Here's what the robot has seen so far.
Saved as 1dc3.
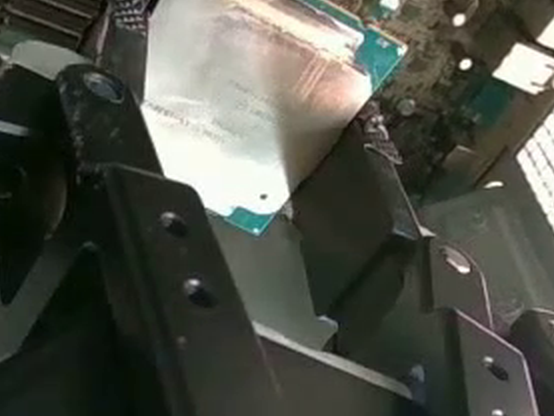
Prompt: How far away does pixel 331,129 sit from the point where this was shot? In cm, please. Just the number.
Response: 15.1

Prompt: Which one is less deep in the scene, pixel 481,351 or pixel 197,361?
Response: pixel 197,361

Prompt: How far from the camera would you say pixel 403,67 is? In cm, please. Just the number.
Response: 35.2

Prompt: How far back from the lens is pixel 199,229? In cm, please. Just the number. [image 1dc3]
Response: 8.7

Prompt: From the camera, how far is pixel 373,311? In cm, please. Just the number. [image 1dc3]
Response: 11.9

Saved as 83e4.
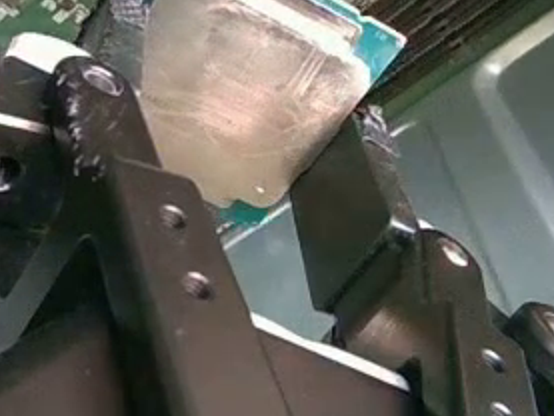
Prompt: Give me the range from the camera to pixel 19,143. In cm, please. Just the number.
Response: 10.2

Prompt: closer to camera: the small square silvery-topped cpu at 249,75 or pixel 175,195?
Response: pixel 175,195

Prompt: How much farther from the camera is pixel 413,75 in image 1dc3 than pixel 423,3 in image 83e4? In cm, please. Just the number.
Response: 6.2

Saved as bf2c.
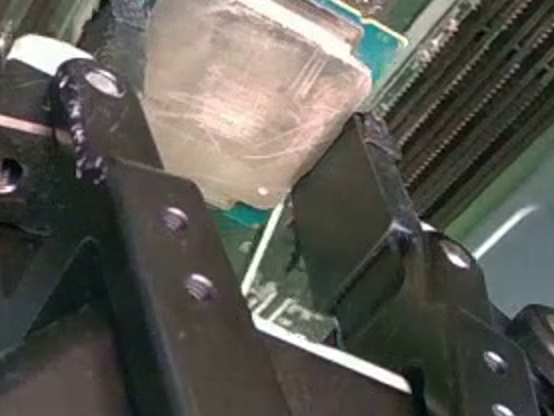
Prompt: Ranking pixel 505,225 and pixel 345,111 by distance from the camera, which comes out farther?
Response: pixel 505,225

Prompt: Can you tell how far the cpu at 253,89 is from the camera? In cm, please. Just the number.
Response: 14.3

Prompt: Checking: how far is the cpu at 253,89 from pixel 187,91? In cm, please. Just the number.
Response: 1.2

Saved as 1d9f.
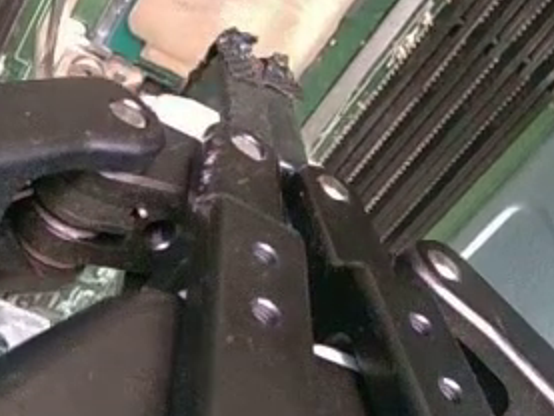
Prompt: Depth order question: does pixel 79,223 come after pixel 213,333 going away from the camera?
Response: yes

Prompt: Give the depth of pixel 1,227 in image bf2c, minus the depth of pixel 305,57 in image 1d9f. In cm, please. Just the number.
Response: -8.0

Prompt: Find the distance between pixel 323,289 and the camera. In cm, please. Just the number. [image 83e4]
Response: 13.6

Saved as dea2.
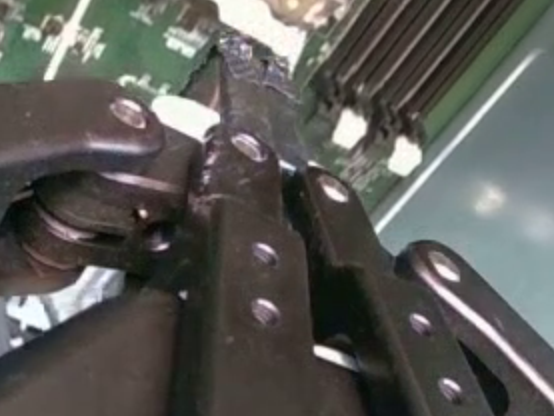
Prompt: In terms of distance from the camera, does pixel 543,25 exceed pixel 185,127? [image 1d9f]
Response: yes

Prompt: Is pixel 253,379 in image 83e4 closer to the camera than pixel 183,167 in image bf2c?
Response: yes

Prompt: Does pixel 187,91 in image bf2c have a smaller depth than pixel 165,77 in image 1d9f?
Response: yes

